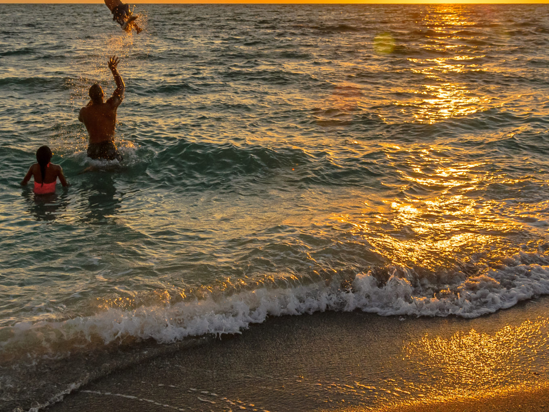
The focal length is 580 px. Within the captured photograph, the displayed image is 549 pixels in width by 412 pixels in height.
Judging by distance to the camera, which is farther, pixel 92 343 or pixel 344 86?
pixel 344 86

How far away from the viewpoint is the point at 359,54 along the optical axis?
2871 cm

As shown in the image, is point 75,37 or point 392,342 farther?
point 75,37

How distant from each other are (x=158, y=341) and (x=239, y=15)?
78.9 metres

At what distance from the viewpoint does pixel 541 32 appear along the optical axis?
4220cm

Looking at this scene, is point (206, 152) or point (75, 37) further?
point (75, 37)

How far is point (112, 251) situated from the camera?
22.8 feet

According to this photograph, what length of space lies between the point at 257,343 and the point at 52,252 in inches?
122

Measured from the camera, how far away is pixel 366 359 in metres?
4.90

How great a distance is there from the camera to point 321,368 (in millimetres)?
4756

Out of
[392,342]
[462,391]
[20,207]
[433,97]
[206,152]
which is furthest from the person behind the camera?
[433,97]

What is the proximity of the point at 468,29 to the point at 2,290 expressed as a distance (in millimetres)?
47963

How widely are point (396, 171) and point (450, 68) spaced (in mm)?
15218

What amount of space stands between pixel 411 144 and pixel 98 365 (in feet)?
30.8

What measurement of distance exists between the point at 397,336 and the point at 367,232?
7.66 feet

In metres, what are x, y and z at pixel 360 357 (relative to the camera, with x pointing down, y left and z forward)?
(1.28, -0.73, 4.94)

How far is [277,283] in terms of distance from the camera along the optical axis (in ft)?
20.0

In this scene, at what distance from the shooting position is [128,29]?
10.0m

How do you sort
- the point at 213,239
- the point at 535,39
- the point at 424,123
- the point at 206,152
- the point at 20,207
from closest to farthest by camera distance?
1. the point at 213,239
2. the point at 20,207
3. the point at 206,152
4. the point at 424,123
5. the point at 535,39

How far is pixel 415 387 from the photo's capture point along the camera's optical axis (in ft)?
14.6

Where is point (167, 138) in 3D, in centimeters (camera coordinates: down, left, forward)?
(-149, 235, 1284)

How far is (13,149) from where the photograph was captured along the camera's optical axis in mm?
11856

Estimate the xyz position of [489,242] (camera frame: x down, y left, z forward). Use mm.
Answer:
(453, -2688, 7298)
